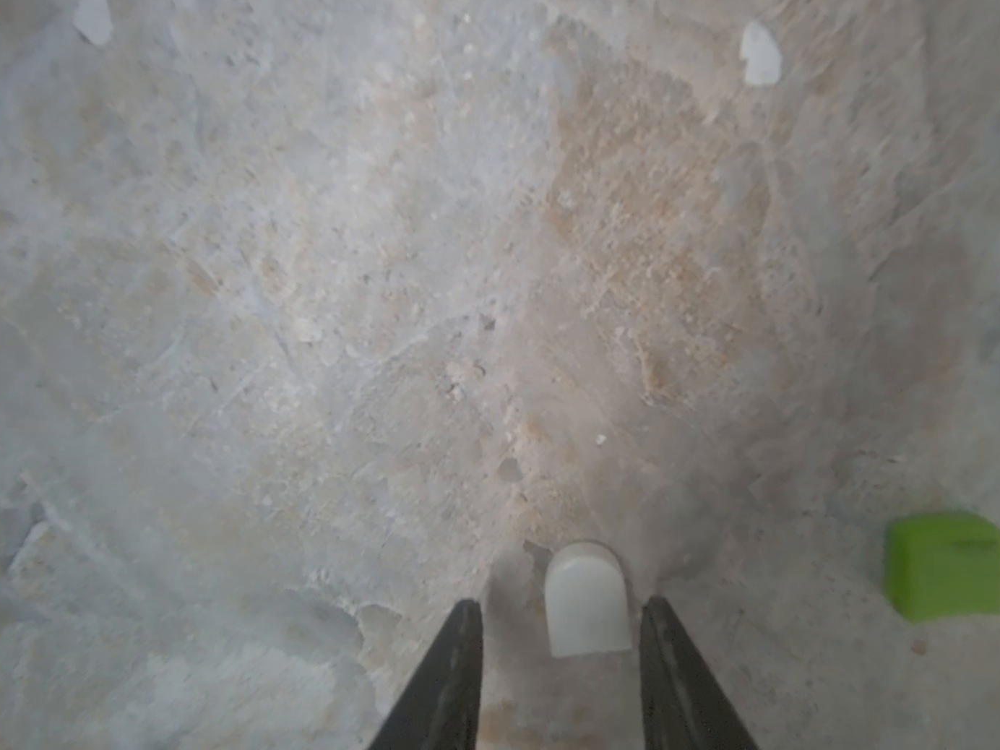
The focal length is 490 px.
Give your best guess for how wide the smooth white plastic cap near (588, 600) is. -> Approx. 1.8 centimetres
How far into the scene is the faintly glossy green plastic cap near (944, 564), counting from the camera? -> Approx. 9.5 centimetres
